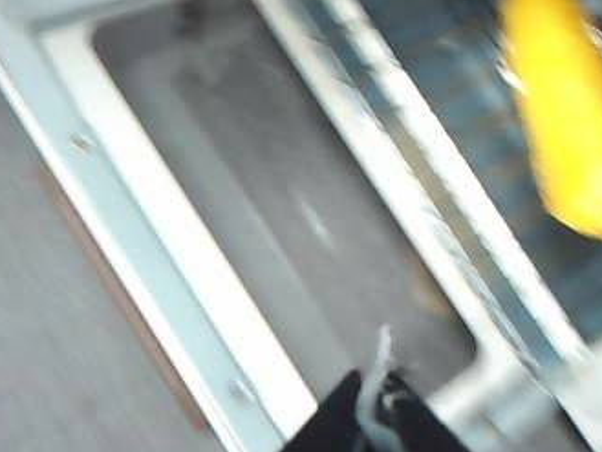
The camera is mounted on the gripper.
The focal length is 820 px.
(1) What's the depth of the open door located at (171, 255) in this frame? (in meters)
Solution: 0.345 m
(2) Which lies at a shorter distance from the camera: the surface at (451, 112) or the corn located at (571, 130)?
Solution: the corn located at (571, 130)
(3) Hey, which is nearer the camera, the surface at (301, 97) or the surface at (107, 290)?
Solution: the surface at (107, 290)
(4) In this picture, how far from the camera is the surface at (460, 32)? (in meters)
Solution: 0.458 m
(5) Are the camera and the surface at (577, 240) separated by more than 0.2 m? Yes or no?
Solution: yes
